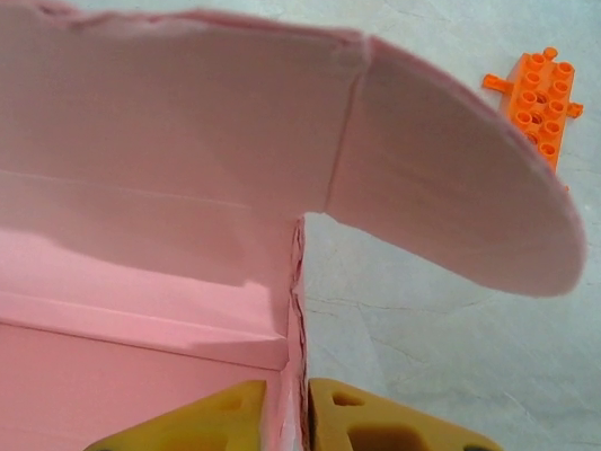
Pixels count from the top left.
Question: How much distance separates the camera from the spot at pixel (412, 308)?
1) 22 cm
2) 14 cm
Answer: 1)

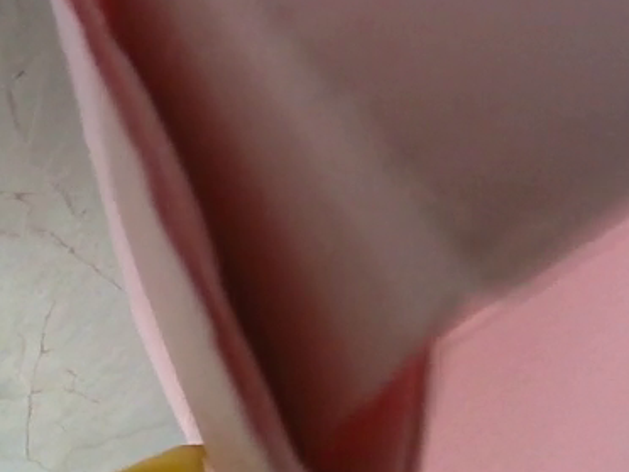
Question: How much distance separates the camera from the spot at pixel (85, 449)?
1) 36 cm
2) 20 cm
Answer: 2)

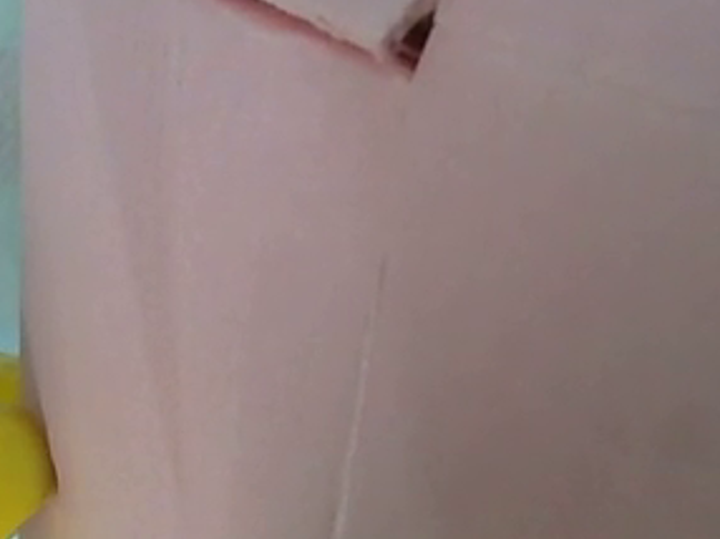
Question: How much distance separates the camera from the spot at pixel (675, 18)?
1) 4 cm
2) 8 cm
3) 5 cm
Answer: 3)

